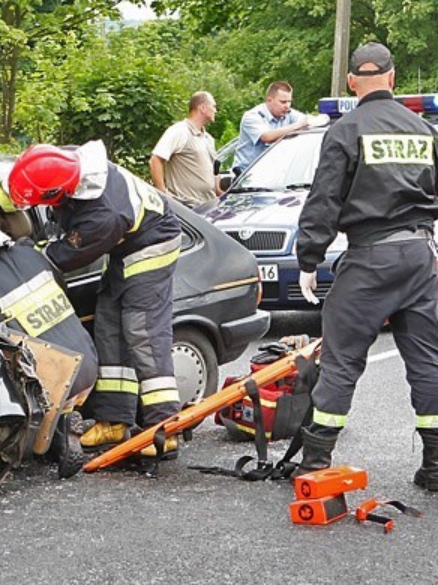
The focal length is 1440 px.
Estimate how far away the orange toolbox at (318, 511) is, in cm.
588.7
